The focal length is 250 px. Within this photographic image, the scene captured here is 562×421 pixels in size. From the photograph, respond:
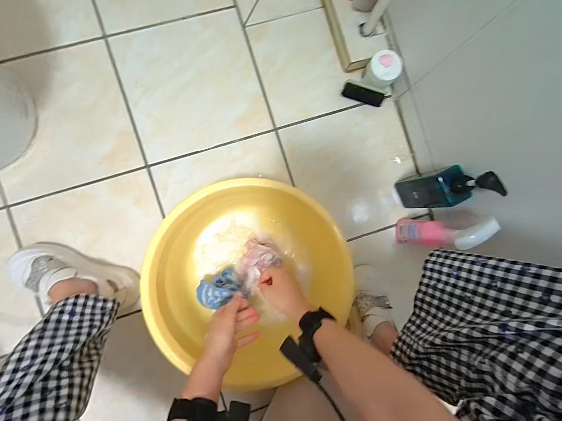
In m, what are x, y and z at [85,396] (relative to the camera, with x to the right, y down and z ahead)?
(-0.269, 0.257, 0.349)

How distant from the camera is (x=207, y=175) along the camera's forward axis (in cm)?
57.7

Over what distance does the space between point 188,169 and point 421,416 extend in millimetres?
556

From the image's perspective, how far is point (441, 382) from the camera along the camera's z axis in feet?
1.172

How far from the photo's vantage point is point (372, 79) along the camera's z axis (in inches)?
22.76

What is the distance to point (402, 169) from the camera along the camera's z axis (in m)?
0.628

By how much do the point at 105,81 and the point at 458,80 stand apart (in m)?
0.721

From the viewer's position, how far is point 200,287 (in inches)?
21.11

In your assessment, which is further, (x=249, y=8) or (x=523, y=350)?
(x=249, y=8)

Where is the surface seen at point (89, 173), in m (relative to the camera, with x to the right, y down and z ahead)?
(-0.423, -0.082, 0.560)

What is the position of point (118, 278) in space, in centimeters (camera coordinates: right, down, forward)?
(-33.3, 13.8, 51.9)

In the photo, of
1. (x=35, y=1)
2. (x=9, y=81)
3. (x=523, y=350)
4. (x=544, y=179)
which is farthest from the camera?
(x=35, y=1)

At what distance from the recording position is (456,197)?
468mm

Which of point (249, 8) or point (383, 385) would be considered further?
point (249, 8)

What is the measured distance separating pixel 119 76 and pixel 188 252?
43.2cm

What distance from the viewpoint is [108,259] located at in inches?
22.28

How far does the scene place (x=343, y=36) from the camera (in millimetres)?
583

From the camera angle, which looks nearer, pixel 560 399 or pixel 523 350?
pixel 560 399

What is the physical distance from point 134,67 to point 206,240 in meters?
0.426

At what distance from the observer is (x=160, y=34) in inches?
23.03

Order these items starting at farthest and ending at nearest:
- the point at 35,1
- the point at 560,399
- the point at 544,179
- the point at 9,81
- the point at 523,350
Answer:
the point at 35,1 → the point at 9,81 → the point at 544,179 → the point at 523,350 → the point at 560,399

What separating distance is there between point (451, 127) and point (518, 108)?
0.130m

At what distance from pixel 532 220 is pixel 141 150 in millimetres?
746
